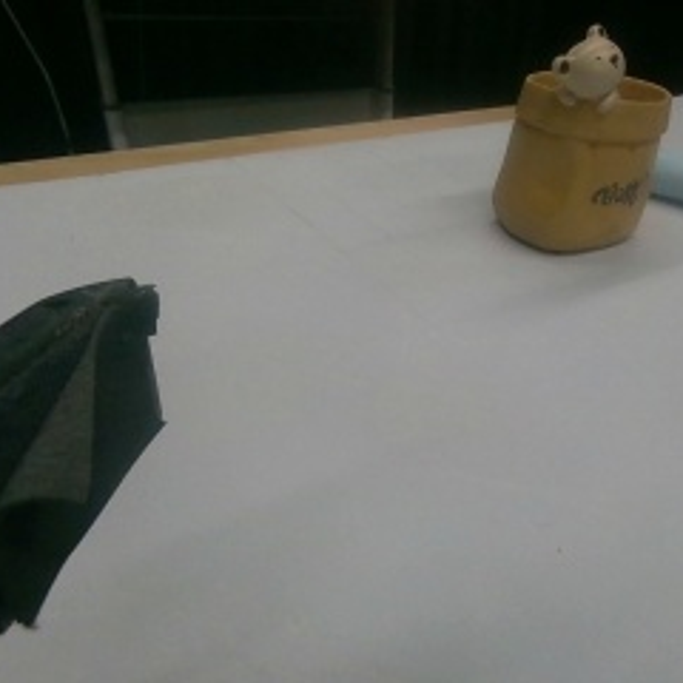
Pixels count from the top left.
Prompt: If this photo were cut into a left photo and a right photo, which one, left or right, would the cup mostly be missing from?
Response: Left.

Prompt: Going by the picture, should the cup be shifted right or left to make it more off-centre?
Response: Right.

